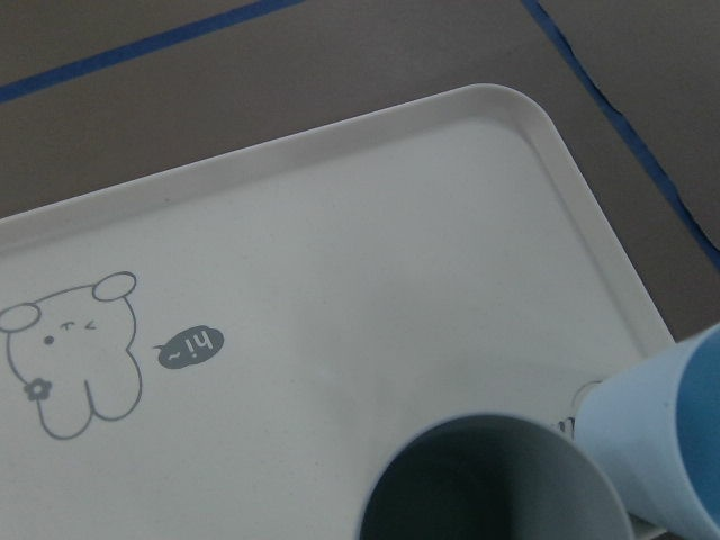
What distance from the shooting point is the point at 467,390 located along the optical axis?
234 millimetres

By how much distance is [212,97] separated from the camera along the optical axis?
0.892ft

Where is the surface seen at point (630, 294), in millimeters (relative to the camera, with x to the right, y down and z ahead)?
(131, 10, 254)

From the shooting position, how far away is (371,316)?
242 mm

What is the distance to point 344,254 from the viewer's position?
0.820 ft

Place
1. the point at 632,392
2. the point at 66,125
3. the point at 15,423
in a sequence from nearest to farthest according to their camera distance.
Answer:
1. the point at 632,392
2. the point at 15,423
3. the point at 66,125

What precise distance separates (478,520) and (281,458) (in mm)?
84

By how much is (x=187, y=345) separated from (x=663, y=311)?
0.227 m

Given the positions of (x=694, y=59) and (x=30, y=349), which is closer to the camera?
(x=30, y=349)

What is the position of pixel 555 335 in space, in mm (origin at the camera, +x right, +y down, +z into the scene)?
(91, 29, 246)

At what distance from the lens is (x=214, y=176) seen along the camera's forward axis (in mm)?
255

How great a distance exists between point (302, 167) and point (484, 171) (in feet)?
0.308

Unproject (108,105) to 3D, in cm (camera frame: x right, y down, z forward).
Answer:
(-12.8, -8.5, 26.5)

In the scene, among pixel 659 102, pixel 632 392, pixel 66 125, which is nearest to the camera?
pixel 632 392

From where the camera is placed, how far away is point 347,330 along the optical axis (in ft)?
0.783

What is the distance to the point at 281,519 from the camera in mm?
211

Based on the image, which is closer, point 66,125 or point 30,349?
point 30,349

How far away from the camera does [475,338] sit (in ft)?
0.796

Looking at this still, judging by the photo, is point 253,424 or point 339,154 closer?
point 253,424

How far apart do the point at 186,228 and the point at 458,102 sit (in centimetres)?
15.4

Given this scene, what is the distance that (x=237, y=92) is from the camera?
0.274m

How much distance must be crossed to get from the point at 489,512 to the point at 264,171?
18.4cm

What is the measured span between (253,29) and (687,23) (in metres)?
0.261
